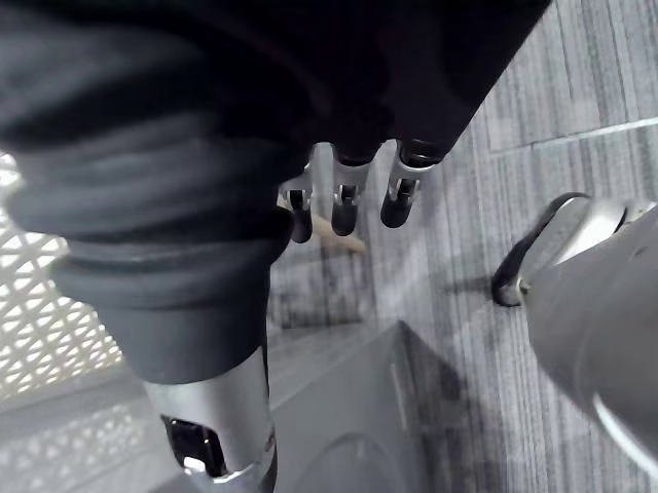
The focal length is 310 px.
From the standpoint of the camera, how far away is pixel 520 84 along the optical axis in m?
0.504

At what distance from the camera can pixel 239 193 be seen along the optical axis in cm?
5.1

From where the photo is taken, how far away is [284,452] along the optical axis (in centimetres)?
18.5

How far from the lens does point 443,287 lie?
0.552 meters

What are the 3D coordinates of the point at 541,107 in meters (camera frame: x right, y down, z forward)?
(0.353, -0.241, 0.495)

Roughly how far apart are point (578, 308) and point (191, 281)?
214 mm

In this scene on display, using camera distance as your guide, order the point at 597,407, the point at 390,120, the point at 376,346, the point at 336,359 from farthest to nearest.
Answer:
1. the point at 376,346
2. the point at 336,359
3. the point at 597,407
4. the point at 390,120

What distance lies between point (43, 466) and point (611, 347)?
0.954 feet

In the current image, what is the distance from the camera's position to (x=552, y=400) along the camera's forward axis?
0.497m

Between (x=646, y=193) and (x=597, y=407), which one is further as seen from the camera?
(x=646, y=193)

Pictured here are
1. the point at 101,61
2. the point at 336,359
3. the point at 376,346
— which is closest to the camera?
the point at 101,61

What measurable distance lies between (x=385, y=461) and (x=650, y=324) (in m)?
0.317

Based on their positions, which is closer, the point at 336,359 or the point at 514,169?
the point at 336,359

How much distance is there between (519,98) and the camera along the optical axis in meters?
0.505

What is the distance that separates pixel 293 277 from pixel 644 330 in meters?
0.565

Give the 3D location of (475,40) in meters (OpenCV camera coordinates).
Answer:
(0.031, -0.043, 0.062)

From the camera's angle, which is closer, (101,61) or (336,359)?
(101,61)

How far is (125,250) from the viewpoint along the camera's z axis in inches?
1.91

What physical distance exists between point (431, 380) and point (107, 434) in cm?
50.9

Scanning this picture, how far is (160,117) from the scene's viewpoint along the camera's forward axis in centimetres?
4.1

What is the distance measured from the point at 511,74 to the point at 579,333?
508 millimetres

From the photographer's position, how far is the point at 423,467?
0.543m

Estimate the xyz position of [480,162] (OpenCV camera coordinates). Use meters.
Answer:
(0.272, -0.161, 0.526)
